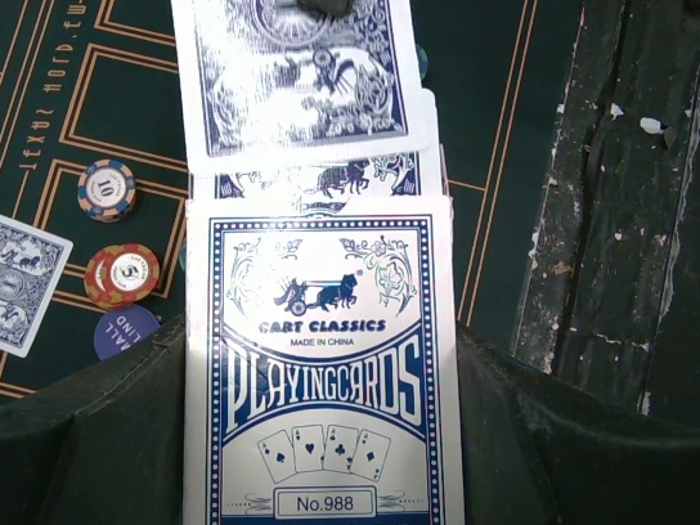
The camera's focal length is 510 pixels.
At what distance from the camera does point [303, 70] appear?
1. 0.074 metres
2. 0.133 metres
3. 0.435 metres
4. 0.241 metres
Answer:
2. 0.133 metres
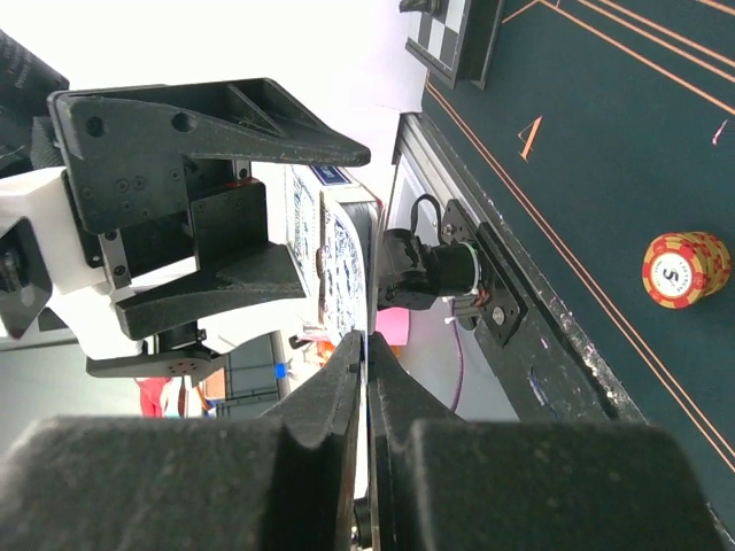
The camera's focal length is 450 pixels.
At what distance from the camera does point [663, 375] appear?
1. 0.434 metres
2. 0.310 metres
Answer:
2. 0.310 metres
